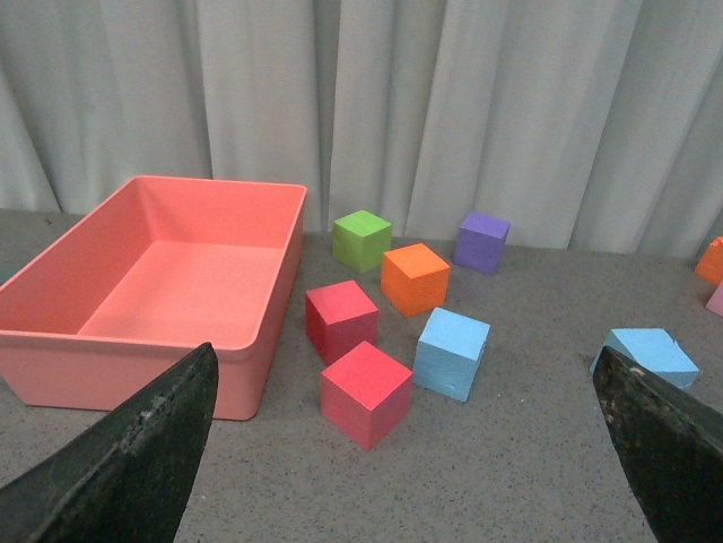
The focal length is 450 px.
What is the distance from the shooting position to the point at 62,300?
0.476 metres

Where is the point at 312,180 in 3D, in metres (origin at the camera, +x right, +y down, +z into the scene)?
(-0.073, -0.148, 0.685)

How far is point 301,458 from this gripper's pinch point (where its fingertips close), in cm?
32.5

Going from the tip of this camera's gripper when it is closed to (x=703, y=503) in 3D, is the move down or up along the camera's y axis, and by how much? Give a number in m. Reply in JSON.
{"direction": "down", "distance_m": 0.018}

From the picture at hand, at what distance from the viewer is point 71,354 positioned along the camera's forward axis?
36.7 cm

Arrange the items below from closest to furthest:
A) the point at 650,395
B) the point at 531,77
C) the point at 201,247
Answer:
the point at 650,395 → the point at 531,77 → the point at 201,247

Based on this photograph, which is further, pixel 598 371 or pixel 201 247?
pixel 201 247

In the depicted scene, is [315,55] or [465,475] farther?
[315,55]

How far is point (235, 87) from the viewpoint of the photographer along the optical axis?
621mm

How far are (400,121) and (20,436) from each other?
567mm

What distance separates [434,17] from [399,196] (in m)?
0.248

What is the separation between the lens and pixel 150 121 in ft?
2.116

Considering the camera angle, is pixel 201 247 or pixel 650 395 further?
pixel 201 247

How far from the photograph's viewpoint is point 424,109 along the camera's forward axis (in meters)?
0.632

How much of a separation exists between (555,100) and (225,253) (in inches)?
19.92

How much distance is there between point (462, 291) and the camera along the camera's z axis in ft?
2.023

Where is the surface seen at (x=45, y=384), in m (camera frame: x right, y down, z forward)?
(-0.278, 0.093, 0.394)

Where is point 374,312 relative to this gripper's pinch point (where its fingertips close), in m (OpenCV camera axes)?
(0.004, 0.018, 0.371)

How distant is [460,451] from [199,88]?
0.585 metres

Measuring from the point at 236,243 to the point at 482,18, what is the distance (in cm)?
44.4

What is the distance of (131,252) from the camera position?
61.4 cm

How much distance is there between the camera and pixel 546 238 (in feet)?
2.372

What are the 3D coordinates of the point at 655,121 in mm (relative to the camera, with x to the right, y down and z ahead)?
(404, -214, 612)

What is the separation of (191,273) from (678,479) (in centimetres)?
60.8

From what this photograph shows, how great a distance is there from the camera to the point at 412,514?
0.354m

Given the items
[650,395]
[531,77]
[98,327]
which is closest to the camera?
[650,395]

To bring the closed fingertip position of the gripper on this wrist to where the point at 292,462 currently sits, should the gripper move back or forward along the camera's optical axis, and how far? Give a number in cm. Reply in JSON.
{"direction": "forward", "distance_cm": 28.5}
